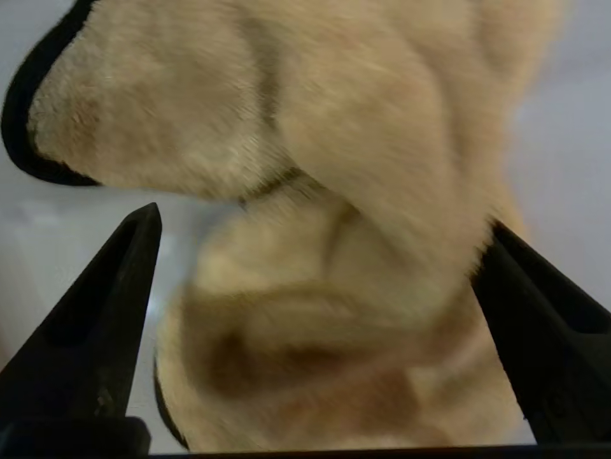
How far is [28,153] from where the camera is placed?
0.471ft

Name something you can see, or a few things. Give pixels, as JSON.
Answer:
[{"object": "towel", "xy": [317, 115]}]

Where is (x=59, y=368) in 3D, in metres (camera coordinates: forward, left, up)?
(0.065, 0.041, -0.023)

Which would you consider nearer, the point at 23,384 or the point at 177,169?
the point at 23,384

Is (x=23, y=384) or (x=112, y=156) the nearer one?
(x=23, y=384)

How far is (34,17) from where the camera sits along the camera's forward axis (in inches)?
5.29

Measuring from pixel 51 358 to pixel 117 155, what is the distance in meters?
0.077

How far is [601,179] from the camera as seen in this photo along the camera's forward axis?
0.142 meters

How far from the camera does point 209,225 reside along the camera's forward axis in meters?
0.148

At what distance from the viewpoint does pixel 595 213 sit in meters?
0.145

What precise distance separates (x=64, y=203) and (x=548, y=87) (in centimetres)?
17.4

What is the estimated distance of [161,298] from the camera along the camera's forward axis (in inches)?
6.26

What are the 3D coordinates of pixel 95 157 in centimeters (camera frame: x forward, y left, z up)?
(13.2, 7.0, 2.4)

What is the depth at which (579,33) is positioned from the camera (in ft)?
0.440

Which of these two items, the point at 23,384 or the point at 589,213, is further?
the point at 589,213

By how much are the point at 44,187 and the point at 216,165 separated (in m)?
0.080

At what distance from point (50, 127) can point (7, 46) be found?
1.35 inches

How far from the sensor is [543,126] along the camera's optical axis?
0.459 ft
